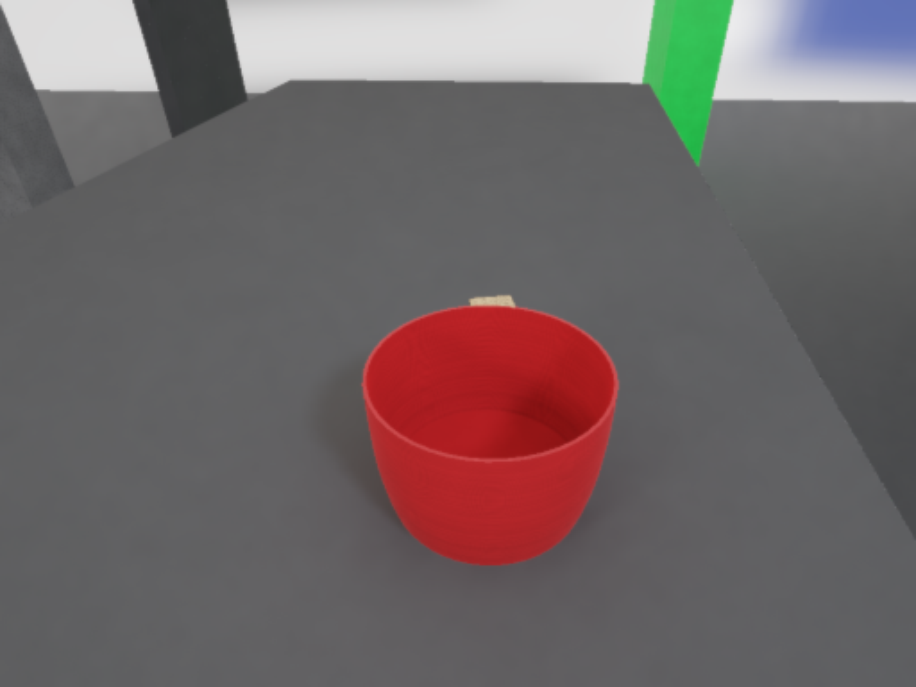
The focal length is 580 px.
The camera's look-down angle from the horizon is 35 degrees.
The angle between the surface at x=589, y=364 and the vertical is 1 degree.
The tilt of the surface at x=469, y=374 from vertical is 6 degrees.
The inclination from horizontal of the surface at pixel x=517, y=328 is 89 degrees.
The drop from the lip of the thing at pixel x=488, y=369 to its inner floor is 0.07 meters.
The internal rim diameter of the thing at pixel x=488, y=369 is 0.11 meters.
